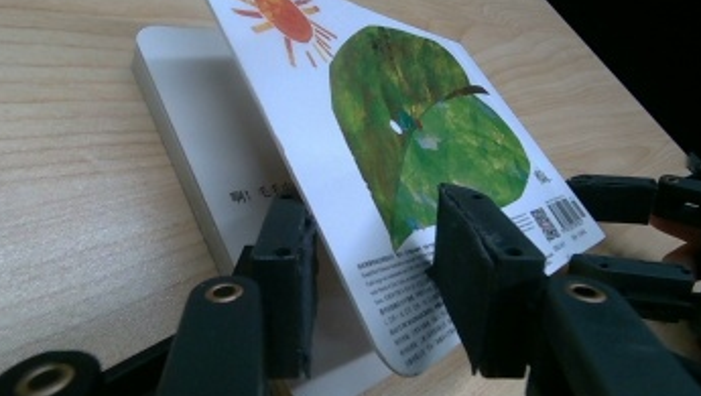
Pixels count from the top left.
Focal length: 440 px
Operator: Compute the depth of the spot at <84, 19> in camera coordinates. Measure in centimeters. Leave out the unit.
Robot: 14.3
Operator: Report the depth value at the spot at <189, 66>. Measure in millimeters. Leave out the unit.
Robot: 144
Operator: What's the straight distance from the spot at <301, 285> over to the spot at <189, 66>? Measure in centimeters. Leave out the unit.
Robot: 10.1
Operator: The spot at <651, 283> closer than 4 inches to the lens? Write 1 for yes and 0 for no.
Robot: 0
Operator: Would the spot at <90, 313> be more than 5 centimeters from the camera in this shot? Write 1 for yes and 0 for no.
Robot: 1
